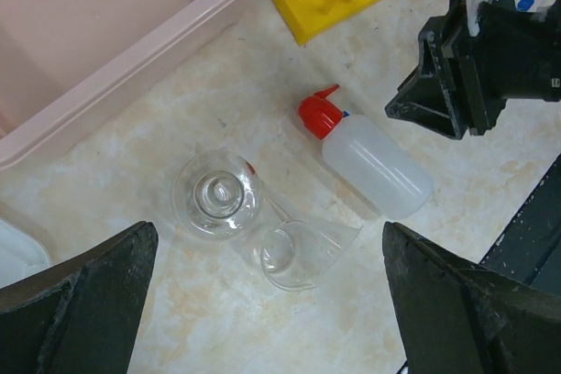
Query: To put the white squeeze bottle located at 365,156 dead centre, is aiming the camera a bit more to the left the correct fix?
a: no
b: yes
Result: a
Query: Should the camera pan right to bring the white squeeze bottle located at 365,156 to the centre of the shot?
a: no
b: yes
Result: b
Query: Holding the gripper still, which way must the cap located at 322,115 be shifted, left or right as the camera sees it, to end up at the gripper?
a: right
b: left
Result: b
